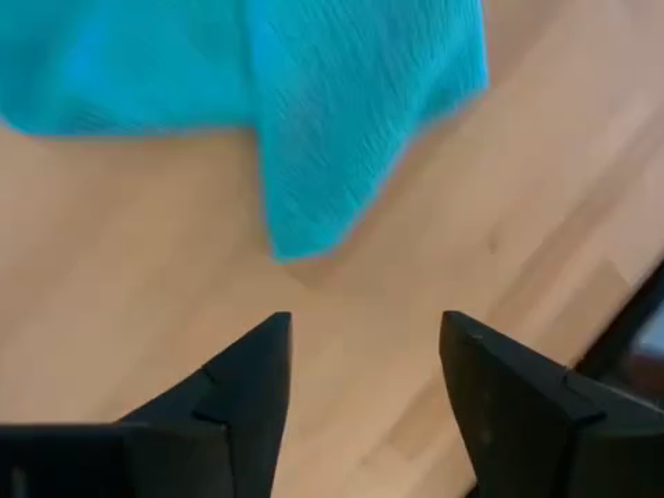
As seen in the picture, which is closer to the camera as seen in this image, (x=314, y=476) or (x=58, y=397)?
(x=58, y=397)

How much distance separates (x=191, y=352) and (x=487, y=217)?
6.63 inches

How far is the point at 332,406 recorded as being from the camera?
244 mm

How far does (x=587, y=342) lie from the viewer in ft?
1.01

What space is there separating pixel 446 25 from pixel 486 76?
40 mm

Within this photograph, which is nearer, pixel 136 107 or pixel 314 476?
pixel 136 107

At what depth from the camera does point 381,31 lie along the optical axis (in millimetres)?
181

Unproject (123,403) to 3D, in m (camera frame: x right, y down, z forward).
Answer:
(-0.095, 0.070, 0.201)

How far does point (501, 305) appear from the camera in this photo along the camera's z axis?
26.8 centimetres

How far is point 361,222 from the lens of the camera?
0.22m

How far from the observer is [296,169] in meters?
0.19

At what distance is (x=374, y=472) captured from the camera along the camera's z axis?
0.882ft

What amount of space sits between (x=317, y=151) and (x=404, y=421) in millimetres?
171

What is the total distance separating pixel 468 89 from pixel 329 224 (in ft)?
0.30

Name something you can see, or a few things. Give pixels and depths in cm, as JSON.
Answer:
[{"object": "teal towel", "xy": [292, 96], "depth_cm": 18.1}]

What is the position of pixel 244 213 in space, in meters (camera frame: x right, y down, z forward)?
(-0.039, -0.016, 0.197)

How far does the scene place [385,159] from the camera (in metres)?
0.20

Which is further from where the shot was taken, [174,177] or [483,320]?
[483,320]
